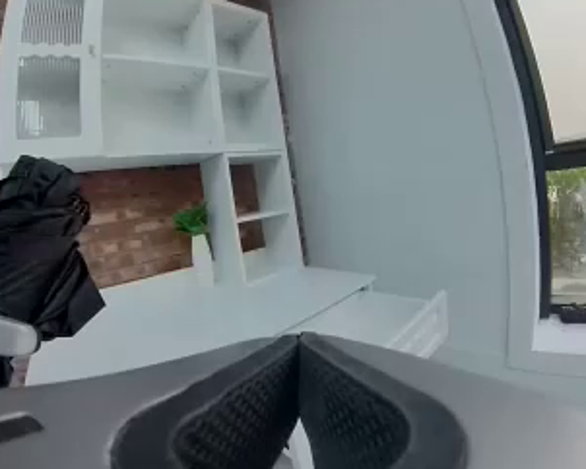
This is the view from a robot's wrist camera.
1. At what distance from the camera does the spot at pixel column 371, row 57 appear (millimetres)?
Roughly 1145 millimetres.
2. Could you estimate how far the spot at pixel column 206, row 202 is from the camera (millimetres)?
Roughly 1212 millimetres.
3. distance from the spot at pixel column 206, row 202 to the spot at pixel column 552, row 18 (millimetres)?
Roughly 1717 millimetres.
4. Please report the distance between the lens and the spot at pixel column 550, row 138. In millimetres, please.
Roughly 921 millimetres.
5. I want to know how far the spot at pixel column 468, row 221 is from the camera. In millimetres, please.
Roughly 1022 millimetres.
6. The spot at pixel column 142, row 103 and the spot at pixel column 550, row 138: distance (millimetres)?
Roughly 1689 millimetres.
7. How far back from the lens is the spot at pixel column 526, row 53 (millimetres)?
Roughly 878 millimetres.
